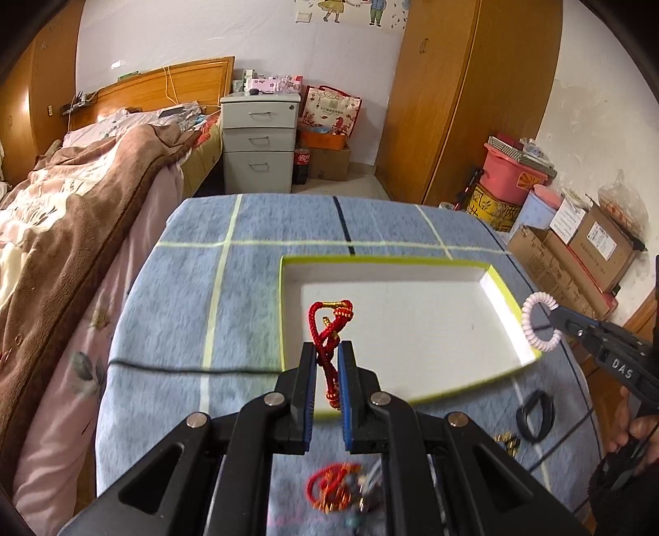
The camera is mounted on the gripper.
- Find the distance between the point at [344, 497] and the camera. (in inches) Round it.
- 5 in
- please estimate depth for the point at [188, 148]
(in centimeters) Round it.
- 82 cm
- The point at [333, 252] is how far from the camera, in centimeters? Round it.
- 31 cm
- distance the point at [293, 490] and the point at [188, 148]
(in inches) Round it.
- 44 in
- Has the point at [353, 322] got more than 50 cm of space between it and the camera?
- no
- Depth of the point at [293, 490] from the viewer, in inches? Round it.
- 5 in
